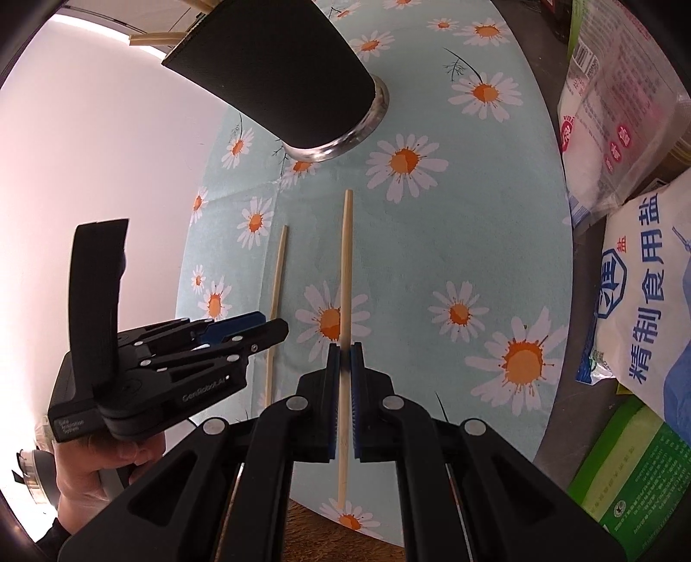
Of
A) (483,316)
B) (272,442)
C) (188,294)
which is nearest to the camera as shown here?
(272,442)

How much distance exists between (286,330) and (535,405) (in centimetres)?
18.5

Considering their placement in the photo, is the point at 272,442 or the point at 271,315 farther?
the point at 271,315

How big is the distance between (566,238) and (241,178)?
0.316 metres

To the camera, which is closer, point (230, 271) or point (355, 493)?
point (355, 493)

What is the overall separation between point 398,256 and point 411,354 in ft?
0.216

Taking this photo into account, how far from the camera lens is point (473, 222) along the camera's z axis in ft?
0.499

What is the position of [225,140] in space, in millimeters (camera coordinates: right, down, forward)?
(-169, -212, 314)

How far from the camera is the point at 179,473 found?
48 mm

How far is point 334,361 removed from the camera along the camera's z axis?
0.105 meters

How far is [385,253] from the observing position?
7.14 inches

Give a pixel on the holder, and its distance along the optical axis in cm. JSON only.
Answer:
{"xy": [276, 73], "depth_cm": 12.6}

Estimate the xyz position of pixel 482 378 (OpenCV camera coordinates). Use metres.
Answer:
(0.086, 0.056, 0.140)

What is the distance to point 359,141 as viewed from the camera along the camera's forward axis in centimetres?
20.0

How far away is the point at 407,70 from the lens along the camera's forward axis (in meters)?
0.183

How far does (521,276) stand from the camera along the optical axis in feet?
0.441

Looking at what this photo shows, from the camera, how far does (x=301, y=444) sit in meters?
0.066

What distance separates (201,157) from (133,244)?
642 millimetres
